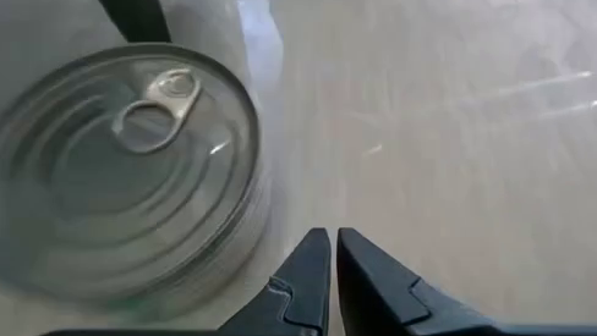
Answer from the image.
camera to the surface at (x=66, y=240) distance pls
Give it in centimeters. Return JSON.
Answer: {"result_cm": 10.5}
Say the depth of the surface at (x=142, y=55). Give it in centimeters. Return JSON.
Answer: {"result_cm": 13.2}
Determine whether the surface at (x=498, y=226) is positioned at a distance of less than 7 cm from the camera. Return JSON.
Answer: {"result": false}
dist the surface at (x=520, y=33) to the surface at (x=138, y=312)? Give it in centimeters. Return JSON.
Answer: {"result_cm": 18.6}
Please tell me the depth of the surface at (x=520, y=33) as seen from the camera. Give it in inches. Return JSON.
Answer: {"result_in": 6.9}
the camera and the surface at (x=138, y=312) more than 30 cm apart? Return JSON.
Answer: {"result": false}
